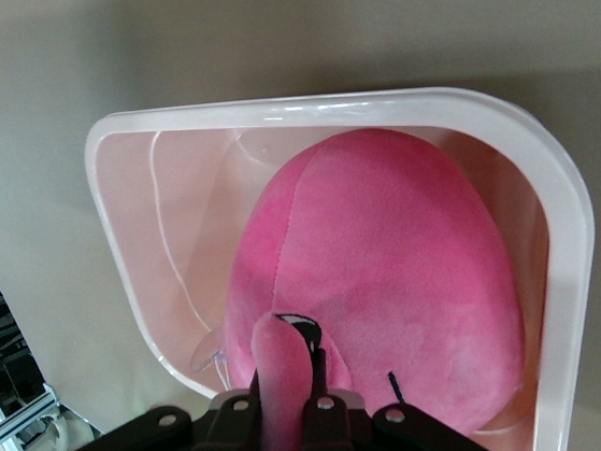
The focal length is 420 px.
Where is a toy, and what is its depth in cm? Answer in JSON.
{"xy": [278, 363], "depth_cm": 12.5}
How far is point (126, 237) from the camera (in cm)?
33.5
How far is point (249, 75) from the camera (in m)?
0.371
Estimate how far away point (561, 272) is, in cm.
15.5
